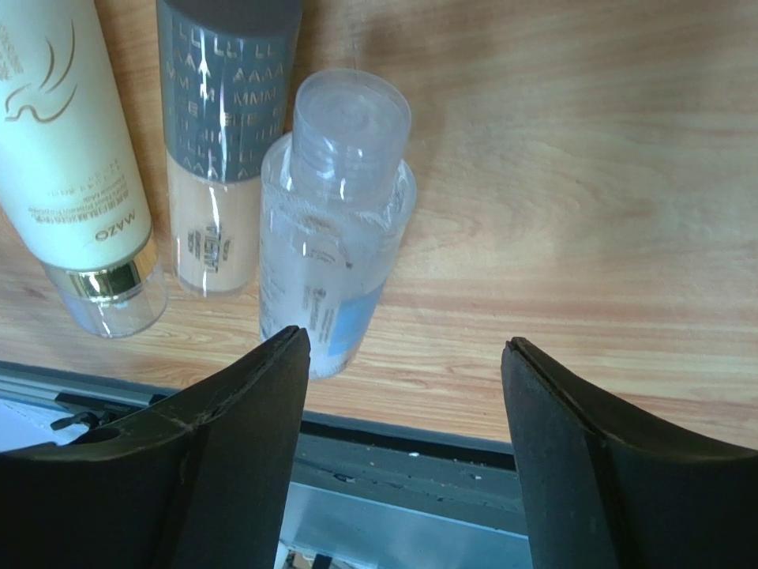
Input: Please find the distance between the beige bottle at (217, 178) and the gripper's fingertips. Give it in cm. Format: JSON
Output: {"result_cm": 7.0}
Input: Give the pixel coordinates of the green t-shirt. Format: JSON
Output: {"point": null}
Input: Is there a cream tube in this image? Format: JSON
Output: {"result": true}
